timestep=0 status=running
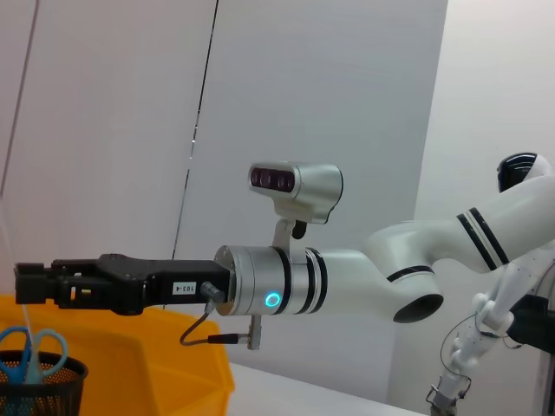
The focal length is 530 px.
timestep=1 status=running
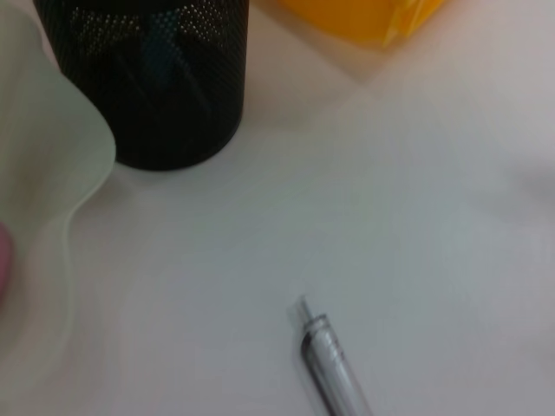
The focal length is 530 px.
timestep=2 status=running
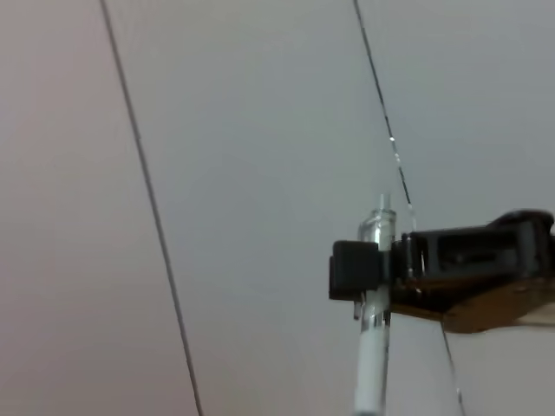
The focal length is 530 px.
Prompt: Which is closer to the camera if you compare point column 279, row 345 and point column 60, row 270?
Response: Point column 60, row 270

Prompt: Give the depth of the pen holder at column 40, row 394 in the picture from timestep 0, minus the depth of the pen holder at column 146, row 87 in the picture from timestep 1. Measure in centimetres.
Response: 14.4 centimetres

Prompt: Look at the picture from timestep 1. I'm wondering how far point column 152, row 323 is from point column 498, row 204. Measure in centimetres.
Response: 17.0 centimetres

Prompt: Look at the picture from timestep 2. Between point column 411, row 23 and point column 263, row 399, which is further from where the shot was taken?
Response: Point column 411, row 23

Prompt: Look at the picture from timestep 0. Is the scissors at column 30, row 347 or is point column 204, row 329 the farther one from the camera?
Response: Point column 204, row 329

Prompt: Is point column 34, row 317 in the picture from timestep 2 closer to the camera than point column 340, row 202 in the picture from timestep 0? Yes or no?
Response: Yes

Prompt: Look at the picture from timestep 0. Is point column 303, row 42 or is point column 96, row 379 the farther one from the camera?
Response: Point column 303, row 42

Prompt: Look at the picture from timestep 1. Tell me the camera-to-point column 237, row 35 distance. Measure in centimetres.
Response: 20.4 centimetres

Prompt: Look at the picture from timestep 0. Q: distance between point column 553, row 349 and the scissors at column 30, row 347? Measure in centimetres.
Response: 193.4 centimetres

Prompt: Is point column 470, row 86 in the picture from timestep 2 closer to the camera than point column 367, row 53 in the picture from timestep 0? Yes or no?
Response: Yes

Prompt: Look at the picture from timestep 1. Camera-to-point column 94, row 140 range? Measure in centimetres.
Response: 19.5 centimetres

